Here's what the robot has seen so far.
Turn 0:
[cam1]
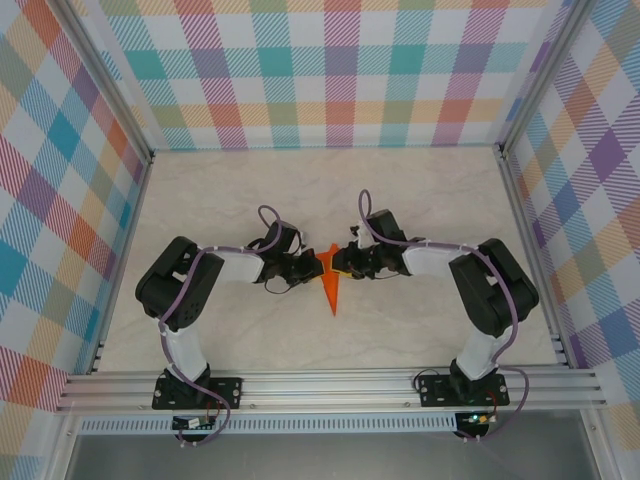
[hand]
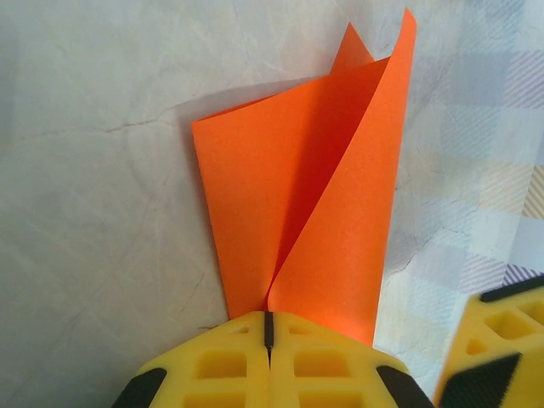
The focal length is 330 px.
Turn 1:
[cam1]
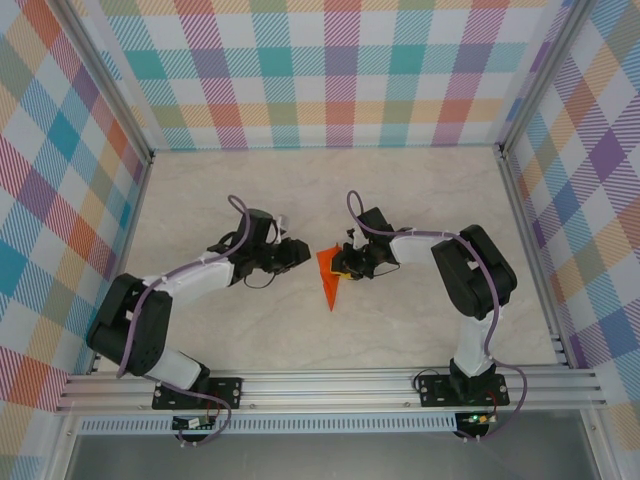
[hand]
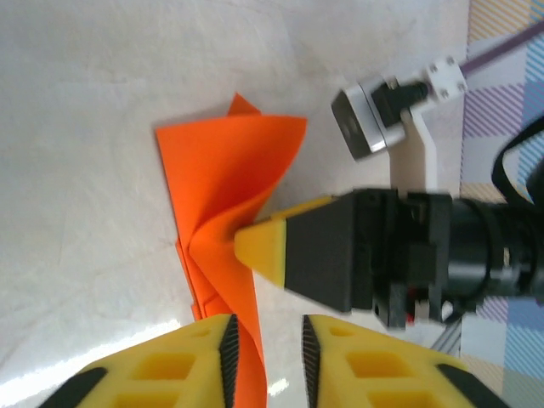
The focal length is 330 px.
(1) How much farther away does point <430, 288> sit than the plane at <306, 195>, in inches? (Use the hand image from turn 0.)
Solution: 5.1
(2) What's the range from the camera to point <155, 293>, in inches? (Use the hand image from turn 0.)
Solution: 2.7
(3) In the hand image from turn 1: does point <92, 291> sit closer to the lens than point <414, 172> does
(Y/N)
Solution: Y
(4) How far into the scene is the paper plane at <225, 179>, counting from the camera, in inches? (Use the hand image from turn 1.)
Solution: 7.3
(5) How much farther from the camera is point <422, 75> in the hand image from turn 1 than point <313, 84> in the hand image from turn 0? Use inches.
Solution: 3.3
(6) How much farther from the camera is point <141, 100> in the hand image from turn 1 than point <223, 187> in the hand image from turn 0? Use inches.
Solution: 3.2
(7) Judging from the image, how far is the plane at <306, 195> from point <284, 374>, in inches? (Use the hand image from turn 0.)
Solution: 1.8
